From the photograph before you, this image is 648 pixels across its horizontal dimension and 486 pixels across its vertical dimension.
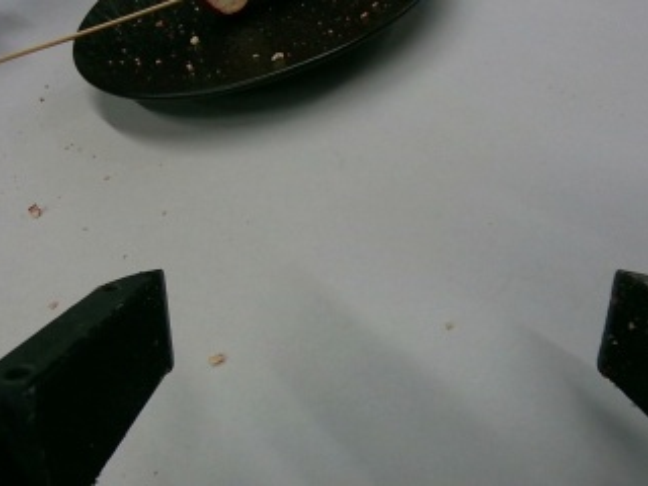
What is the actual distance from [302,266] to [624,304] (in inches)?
3.63

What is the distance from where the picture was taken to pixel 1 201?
0.209m

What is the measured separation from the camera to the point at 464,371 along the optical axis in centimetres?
11.3

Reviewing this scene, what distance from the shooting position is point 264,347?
0.132 m

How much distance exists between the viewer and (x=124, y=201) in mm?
188

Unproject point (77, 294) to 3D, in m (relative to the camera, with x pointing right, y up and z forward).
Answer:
(-0.088, -0.019, 0.162)

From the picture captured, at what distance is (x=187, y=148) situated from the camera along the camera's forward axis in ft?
0.654

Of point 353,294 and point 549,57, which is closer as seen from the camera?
point 353,294

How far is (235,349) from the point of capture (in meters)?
0.134

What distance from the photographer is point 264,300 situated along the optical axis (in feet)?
0.465

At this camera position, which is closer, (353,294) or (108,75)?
(353,294)

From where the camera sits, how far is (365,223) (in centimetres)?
15.0

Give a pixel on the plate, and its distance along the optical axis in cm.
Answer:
(219,61), 21.2 cm

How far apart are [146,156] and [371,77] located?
0.354ft

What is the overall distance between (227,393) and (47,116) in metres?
0.208

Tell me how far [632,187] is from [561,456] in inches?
3.40

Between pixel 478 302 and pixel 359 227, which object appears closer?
pixel 478 302

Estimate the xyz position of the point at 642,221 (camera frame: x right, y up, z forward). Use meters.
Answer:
(0.094, 0.006, 0.125)
